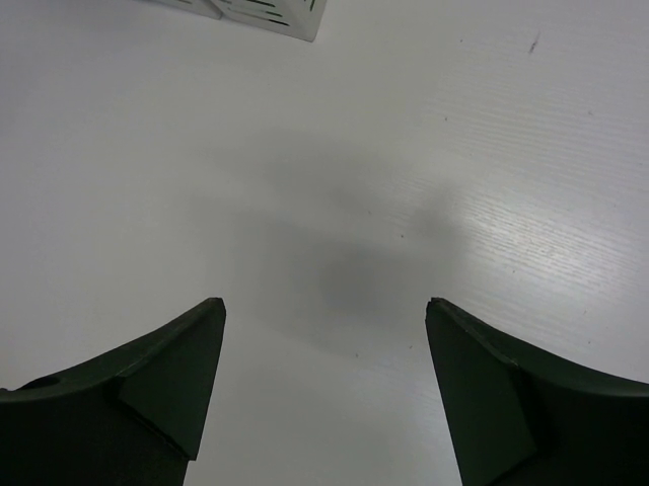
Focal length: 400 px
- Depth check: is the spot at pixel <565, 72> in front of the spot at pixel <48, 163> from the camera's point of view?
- yes
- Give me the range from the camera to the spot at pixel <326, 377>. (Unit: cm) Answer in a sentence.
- It's roughly 31.1 cm from the lens.
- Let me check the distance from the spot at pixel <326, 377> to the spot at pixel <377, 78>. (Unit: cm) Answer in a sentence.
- They're about 22.7 cm apart.
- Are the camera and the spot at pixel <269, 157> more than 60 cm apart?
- no
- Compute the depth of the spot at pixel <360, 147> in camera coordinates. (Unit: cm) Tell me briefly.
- Roughly 29.1 cm from the viewpoint.
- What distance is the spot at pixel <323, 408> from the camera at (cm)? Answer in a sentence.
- It's roughly 31.3 cm from the lens.
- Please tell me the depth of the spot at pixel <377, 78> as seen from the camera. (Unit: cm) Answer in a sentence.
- The spot at pixel <377, 78> sits about 28.4 cm away.
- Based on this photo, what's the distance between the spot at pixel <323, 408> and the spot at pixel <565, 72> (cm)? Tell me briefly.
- approx 29.3 cm
